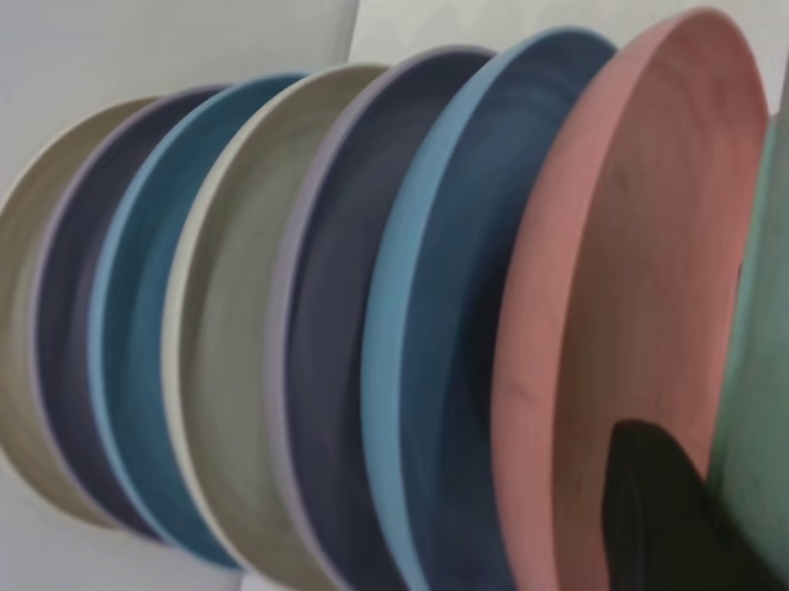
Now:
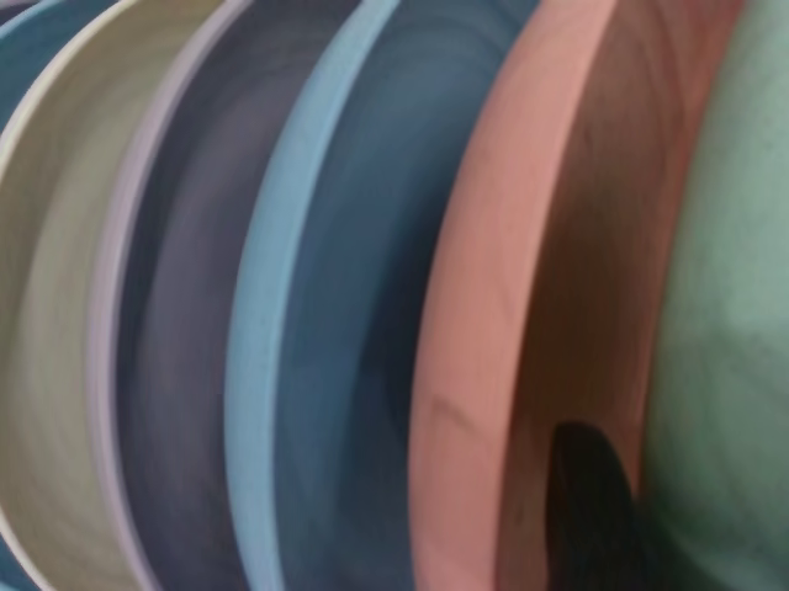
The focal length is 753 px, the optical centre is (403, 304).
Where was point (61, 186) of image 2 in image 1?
[227, 240]
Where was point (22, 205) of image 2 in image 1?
[204, 255]
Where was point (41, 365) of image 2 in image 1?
[215, 373]
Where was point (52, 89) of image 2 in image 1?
[225, 171]
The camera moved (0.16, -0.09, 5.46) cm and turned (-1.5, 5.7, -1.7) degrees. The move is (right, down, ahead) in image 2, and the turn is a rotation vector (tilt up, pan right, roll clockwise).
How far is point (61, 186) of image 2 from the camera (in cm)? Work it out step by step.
In image 1: (227, 240)
Lens distortion: small
Without the rotation = (227, 240) rotated by (1.5, -5.7, 1.7) degrees = (148, 211)
Shift in x = 148 - 61 = 87 px
Pixels from centre = 148 - 403 = -255 px
Depth = (focal length · move right - pixels from centre · move ahead) / shift = (753 · 0.16 - (-255) · 5.46) / 87 = (120.48 - (-1392.3)) / 87 = 1512.78 / 87 = 17.4 cm
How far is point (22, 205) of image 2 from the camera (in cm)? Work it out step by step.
In image 1: (204, 255)
Lens distortion: small
Without the rotation = (204, 255) rotated by (1.5, -5.7, 1.7) degrees = (123, 226)
Shift in x = 123 - 22 = 101 px
Pixels from centre = 123 - 403 = -280 px
Depth = (focal length · move right - pixels from centre · move ahead) / shift = (753 · 0.16 - (-280) · 5.46) / 101 = (120.48 - (-1528.8)) / 101 = 1649.28 / 101 = 16.3 cm
